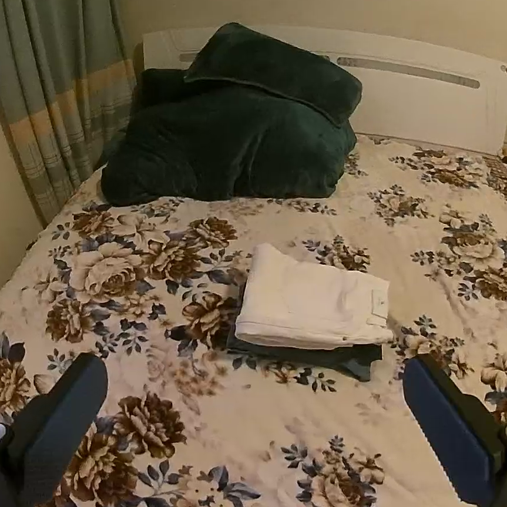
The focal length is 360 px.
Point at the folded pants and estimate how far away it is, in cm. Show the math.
Pixel: (312, 303)
Edges: (243, 290), (389, 328)
Apparent size = sqrt((389 - 243)**2 + (328 - 290)**2) = 151 px
Real size ~ 29.2 cm
Distance from the camera = focal length * real size / apparent size = 360 * 29.2 / 151 = 69.6 cm
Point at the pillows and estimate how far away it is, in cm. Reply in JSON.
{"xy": [276, 68], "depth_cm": 121.3}
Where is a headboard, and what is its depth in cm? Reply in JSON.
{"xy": [427, 85], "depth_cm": 132.9}
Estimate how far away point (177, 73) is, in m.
1.391
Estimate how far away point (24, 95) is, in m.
0.942
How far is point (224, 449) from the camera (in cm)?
56.1
